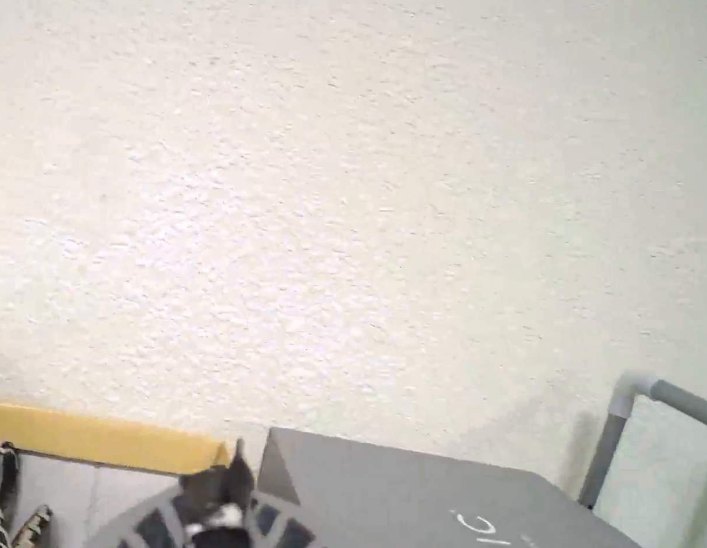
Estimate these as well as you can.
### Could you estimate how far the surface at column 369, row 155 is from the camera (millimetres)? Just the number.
371

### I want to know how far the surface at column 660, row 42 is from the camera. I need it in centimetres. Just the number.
41.6

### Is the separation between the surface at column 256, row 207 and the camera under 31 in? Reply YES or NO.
YES

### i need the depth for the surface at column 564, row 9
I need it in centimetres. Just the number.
39.4

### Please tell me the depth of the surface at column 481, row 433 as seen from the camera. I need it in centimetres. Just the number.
41.5

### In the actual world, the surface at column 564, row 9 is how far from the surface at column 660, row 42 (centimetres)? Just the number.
8.1

